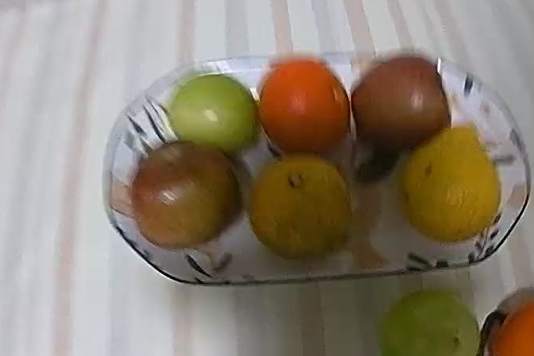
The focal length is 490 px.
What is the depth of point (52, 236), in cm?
31.7
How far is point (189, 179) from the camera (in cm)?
25.6
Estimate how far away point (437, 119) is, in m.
0.28
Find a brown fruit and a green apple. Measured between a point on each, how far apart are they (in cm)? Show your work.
Brown fruit: pixel (184, 193), depth: about 25.5 cm
Green apple: pixel (427, 336), depth: about 23.2 cm
Gap in the image plane: about 14.4 cm
Depth gap = 25.5 - 23.2 = 2.3 cm
Straight-line distance = sqrt(gap in the image plane^2 + depth gap^2) = sqrt(14.4^2 + 2.3^2) = 14.6 cm
